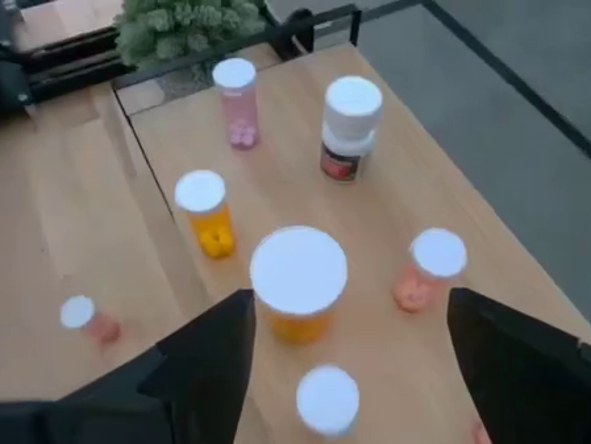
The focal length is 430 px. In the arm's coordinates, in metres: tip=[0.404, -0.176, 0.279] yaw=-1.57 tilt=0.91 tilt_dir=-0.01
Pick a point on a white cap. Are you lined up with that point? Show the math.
White cap: pixel (299, 265)
Going straight down, the gripper lands at: (334, 385)
Gap right in the image ≈ -0.015 m
Gap up in the image ≈ 0.050 m
Image right, in the arm's axes = (cos(yaw), sin(yaw)) = (cos(-1.57), sin(-1.57)) = (0.001, -1.000)
Image up, in the arm's axes = (-sin(yaw), cos(yaw)) = (1.000, 0.001)
Move = gap right · image right + gap up · image up = -0.015 · (0.001, -1.000) + 0.050 · (1.000, 0.001) = (0.050, 0.015) m
Target = tip + move = (0.404, -0.176) + (0.050, 0.015) = (0.454, -0.161) m
Length of the move = √(0.050² + 0.015²) = 0.052 m
Lined up (within 0.02 m)? 0.052 ≥ 0.02, so no
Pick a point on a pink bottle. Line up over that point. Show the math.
Pink bottle: pixel (234, 73)
Going straight down, the gripper lands at: (334, 385)
Gap right in the image ≈ -0.059 m
Gap up in the image ≈ 0.184 m
Image right, in the arm's axes = (cos(yaw), sin(yaw)) = (cos(-1.57), sin(-1.57)) = (0.001, -1.000)
Image up, in the arm's axes = (-sin(yaw), cos(yaw)) = (1.000, 0.001)
Move = gap right · image right + gap up · image up = -0.059 · (0.001, -1.000) + 0.184 · (1.000, 0.001) = (0.184, 0.059) m
Target = tip + move = (0.404, -0.176) + (0.184, 0.059) = (0.588, -0.117) m
Length of the move = √(0.184² + 0.059²) = 0.193 m
Lined up before moving (within 0.02 m)? 0.193 ≥ 0.02, so no
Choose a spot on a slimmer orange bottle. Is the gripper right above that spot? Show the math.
Slimmer orange bottle: pixel (200, 186)
Going straight down, the gripper lands at: (334, 385)
Gap right in the image ≈ -0.067 m
Gap up in the image ≈ 0.096 m
Image right, in the arm's axes = (cos(yaw), sin(yaw)) = (cos(-1.57), sin(-1.57)) = (0.001, -1.000)
Image up, in the arm's axes = (-sin(yaw), cos(yaw)) = (1.000, 0.001)
Move = gap right · image right + gap up · image up = -0.067 · (0.001, -1.000) + 0.096 · (1.000, 0.001) = (0.096, 0.067) m
Target = tip + move = (0.404, -0.176) + (0.096, 0.067) = (0.500, -0.109) m
Length of the move = √(0.096² + 0.067²) = 0.117 m
Lined up (within 0.02 m)? 0.117 ≥ 0.02, so no
